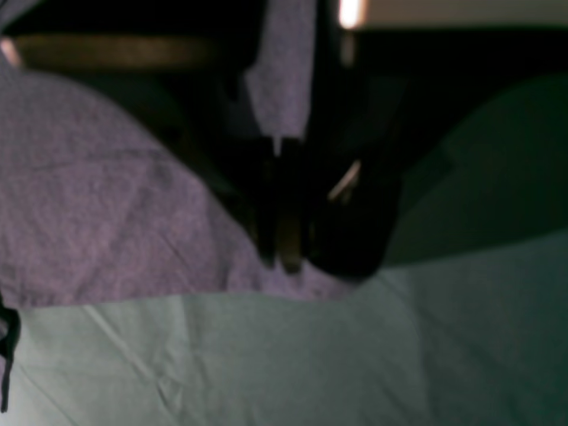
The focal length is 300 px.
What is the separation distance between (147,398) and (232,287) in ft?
0.41

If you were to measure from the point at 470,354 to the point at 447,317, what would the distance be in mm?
15

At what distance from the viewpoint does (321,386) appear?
0.525 feet

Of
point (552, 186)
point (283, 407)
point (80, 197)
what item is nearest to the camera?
point (552, 186)

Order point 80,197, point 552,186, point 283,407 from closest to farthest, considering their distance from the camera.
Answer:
1. point 552,186
2. point 283,407
3. point 80,197

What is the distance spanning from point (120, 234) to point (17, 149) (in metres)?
0.15

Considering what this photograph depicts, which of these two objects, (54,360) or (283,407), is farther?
(54,360)

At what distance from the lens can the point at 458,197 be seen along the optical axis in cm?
11.8

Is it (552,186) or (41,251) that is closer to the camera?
(552,186)

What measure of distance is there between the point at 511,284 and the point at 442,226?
0.098 feet

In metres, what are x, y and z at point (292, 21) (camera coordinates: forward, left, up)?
(0.140, -0.004, 0.086)

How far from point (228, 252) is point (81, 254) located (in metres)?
0.14

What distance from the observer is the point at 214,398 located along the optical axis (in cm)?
20.2

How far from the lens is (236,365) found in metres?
0.19

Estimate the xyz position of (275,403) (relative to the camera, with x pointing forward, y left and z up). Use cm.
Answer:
(17.8, 0.5, -10.7)

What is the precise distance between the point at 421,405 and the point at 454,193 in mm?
92

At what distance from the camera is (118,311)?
9.59 inches

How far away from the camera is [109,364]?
0.26 meters

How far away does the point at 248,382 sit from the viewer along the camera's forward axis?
186 millimetres

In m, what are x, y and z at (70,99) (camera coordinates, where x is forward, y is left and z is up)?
(0.238, 0.155, 0.083)

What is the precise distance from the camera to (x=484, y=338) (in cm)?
11.9

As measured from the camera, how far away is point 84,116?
0.759 ft

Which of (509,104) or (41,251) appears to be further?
(41,251)
